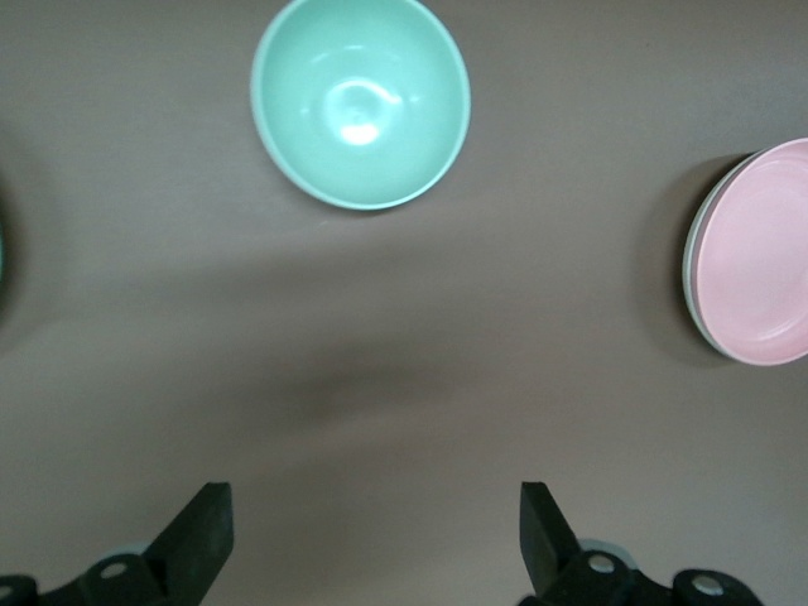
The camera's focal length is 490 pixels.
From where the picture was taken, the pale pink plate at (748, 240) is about 43.6 cm away.
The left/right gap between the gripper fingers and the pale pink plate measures 31.6 cm to the right.
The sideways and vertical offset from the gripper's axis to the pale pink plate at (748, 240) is 31.6 cm to the right and 9.9 cm up.
